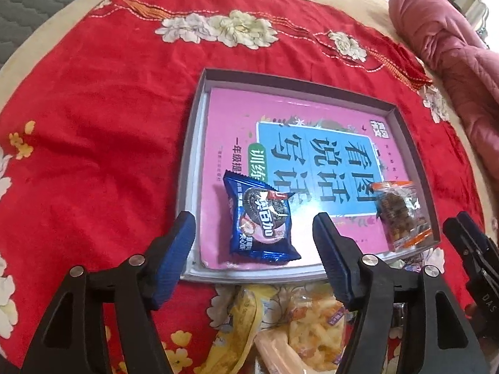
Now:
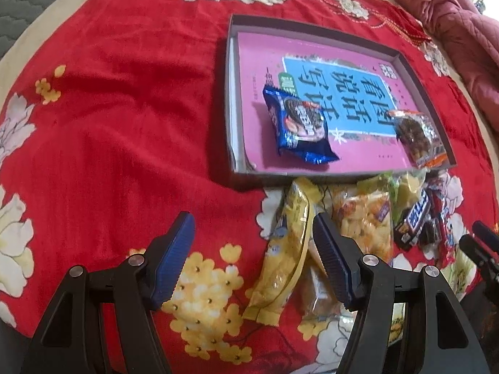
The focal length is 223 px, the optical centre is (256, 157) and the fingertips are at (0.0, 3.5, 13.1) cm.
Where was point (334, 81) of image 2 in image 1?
[313, 151]
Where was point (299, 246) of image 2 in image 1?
[242, 345]
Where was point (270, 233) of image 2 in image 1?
[219, 324]
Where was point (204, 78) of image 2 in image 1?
[163, 155]
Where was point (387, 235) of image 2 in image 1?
[337, 336]
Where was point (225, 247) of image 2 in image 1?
[176, 332]
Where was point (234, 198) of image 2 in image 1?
[184, 293]
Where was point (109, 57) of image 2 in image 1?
[73, 116]
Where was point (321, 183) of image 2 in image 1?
[275, 282]
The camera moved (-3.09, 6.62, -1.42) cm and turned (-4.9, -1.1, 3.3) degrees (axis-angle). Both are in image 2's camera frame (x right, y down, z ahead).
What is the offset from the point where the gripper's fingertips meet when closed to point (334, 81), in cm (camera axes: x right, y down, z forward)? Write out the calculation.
Same point in image 1: (313, 151)
Lens distortion: too large to triangulate
Estimated depth: about 26.3 cm
Right of the camera: about 10.1 cm
Down from the camera: about -9.8 cm
From the fingertips = (right, down, depth) - fingertips = (10.1, -9.8, 26.3) - (0.0, 3.5, 13.1) = (10.1, -13.3, 13.2) cm
Would the fingertips close on that exact spot? no
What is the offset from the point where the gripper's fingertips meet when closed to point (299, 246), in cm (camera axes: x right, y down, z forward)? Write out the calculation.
Same point in image 1: (242, 345)
Lens distortion: too large to triangulate
Estimated depth: about 14.8 cm
Right of the camera: about 3.1 cm
Down from the camera: about 6.4 cm
From the fingertips = (right, down, depth) - fingertips = (3.1, 6.4, 14.8) - (0.0, 3.5, 13.1) = (3.1, 2.9, 1.7) cm
Would the fingertips close on that exact spot? no
